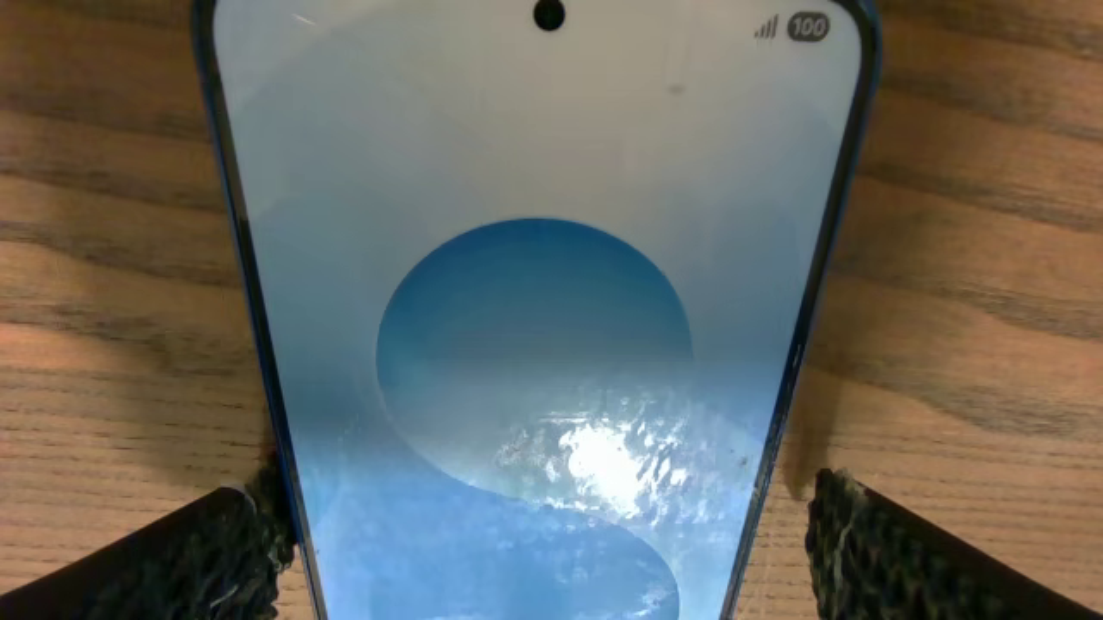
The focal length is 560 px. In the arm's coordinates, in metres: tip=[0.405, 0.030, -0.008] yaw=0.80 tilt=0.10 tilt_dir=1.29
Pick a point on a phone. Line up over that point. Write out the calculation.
Phone: at (538, 174)
Spot straight below the gripper: (550, 508)
Error right in the image ≈ -0.003 m
Error up in the image ≈ 0.057 m
Image right, in the arm's axes = (cos(yaw), sin(yaw)) = (cos(0.80), sin(0.80)) = (0.697, 0.717)
Image up, in the arm's axes = (-sin(yaw), cos(yaw)) = (-0.717, 0.697)
Move = error right × image right + error up × image up = -0.003 × (0.697, 0.717) + 0.057 × (-0.717, 0.697) = (-0.043, 0.038) m
Target = tip + move = (0.405, 0.030) + (-0.043, 0.038) = (0.362, 0.068) m
Length of the move = √((-0.043)² + 0.038²) = 0.057 m
Already lined up (within 0.02 m)? 0.057 ≥ 0.02, so no
